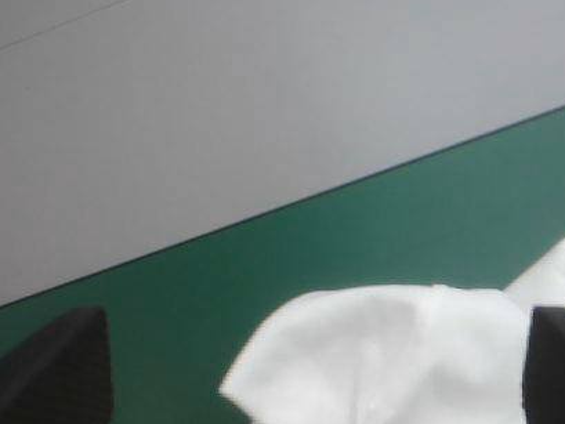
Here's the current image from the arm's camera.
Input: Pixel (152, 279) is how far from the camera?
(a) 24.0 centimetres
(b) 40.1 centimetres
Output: b
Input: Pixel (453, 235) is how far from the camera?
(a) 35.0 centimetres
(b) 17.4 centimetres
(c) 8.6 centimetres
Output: a
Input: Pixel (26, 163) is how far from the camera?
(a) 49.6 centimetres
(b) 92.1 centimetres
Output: a
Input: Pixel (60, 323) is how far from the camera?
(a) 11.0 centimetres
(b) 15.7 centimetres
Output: a
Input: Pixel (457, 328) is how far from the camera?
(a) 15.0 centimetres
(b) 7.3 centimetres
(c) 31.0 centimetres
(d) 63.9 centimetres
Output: c
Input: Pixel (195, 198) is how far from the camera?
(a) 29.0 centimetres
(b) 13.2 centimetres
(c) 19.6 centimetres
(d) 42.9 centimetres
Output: d
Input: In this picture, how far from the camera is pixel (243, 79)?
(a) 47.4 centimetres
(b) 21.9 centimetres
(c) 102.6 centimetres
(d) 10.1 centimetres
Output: a
